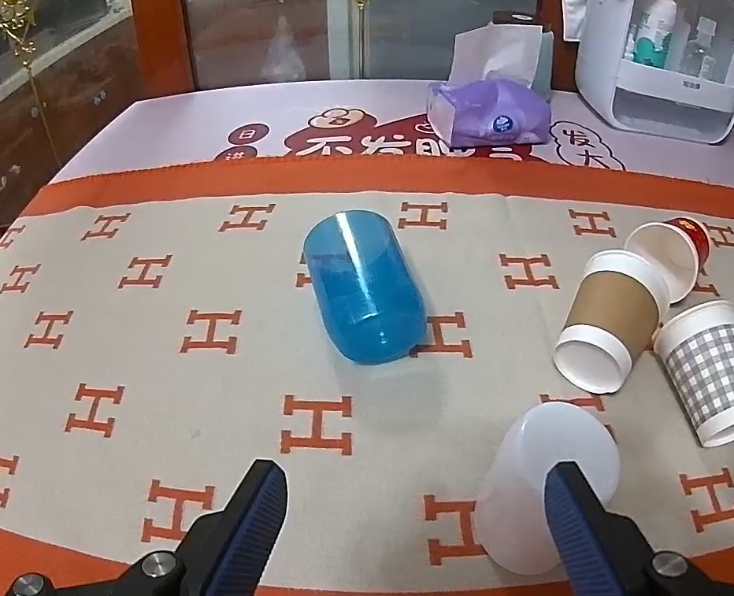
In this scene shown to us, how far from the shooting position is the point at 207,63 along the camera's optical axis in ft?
2.53

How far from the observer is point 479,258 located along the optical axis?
0.41 m

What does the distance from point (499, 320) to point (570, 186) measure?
0.770ft

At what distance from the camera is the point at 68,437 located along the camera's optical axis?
0.30 meters

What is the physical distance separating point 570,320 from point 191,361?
0.897 ft

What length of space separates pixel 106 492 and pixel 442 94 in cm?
53.7

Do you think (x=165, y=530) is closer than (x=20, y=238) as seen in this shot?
Yes

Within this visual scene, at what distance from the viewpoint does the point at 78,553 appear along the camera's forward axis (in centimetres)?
23.6

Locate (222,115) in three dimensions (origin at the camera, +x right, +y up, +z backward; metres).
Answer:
(-0.221, 0.276, -0.673)

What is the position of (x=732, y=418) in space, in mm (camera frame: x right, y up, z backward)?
(228, -72, -233)

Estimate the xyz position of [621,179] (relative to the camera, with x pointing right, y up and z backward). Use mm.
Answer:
(304, 151, -518)

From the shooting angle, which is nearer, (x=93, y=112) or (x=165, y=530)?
(x=165, y=530)

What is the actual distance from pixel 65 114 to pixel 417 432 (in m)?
1.92

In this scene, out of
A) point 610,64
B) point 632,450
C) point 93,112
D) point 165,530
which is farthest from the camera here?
point 93,112

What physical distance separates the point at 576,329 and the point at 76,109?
6.646 feet

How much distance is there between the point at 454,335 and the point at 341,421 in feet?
0.35

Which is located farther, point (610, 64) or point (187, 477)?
point (610, 64)

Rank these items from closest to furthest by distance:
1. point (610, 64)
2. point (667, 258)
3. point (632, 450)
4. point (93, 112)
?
point (632, 450) < point (667, 258) < point (610, 64) < point (93, 112)

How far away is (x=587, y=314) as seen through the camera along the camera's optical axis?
0.964 feet

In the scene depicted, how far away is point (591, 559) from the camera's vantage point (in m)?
0.08

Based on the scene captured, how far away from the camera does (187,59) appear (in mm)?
743

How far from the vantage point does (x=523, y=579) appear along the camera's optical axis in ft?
0.74

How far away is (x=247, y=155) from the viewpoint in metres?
0.57
